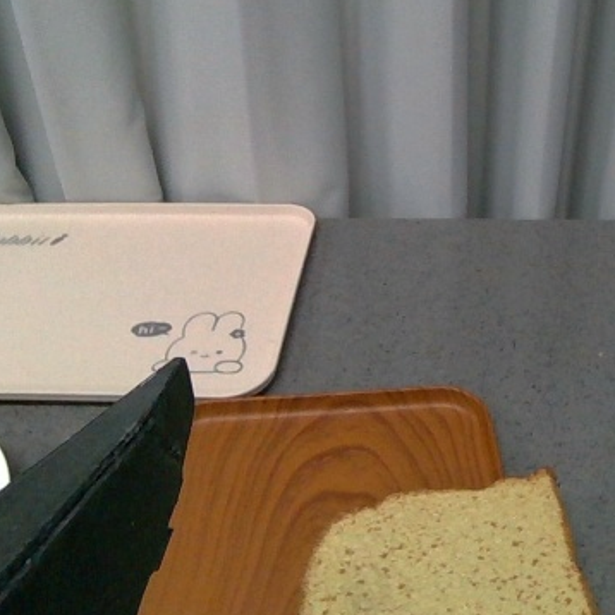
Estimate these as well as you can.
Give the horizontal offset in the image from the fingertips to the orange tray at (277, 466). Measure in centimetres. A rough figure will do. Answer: It's 9 centimetres left.
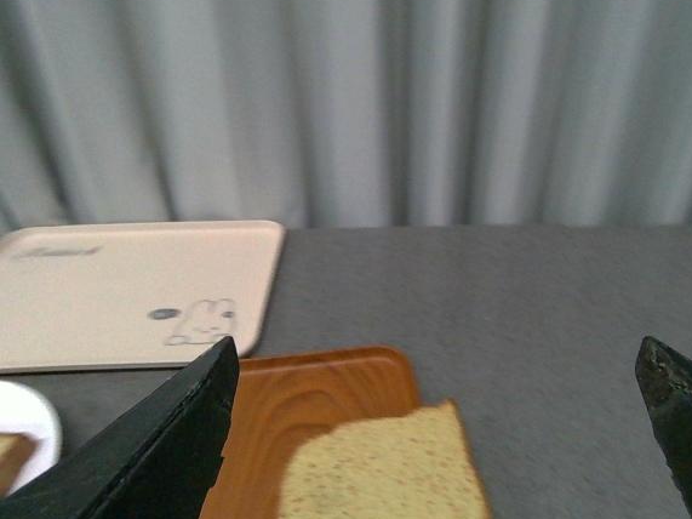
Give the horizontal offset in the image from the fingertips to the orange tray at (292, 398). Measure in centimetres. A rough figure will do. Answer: It's 10 centimetres left.
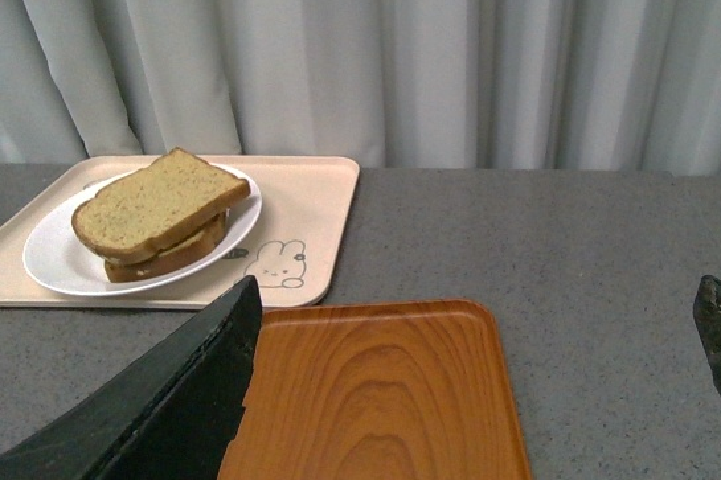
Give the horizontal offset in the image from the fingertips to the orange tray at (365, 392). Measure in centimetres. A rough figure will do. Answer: It's 5 centimetres left.
